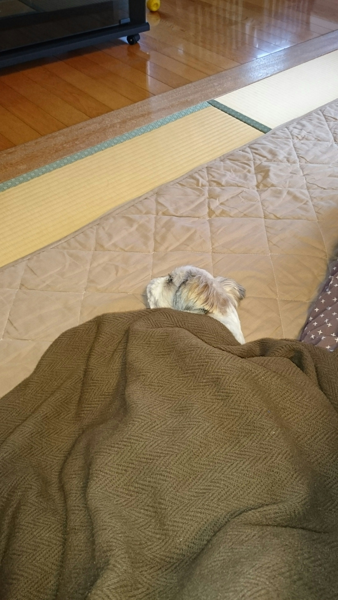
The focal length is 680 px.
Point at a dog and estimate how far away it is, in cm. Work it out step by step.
Location: (198, 296)
Edges: (150, 281), (237, 306)
Span in the image = √((237 - 150)² + (306 - 281)²) = 91 px
Real span ≈ 17.0 cm
Depth = focal length × real span / span in the image = 680 × 17.0 / 91 = 127.0 cm
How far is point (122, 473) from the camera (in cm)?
100.5
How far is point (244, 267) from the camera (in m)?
1.453
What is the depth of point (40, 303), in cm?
139.6
